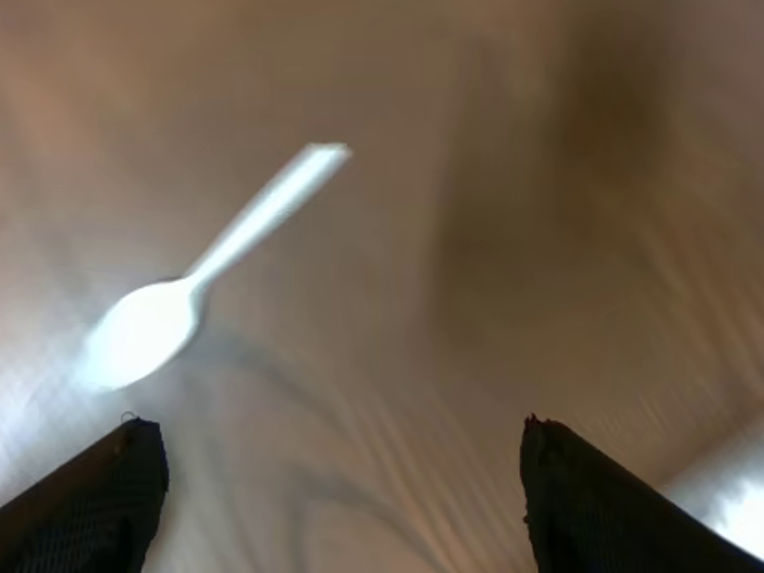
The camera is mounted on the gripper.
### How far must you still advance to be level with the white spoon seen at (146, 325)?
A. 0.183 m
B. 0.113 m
A

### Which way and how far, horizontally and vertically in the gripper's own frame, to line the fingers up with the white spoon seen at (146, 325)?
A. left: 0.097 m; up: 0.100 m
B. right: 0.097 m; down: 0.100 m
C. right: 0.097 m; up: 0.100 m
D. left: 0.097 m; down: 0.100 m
D

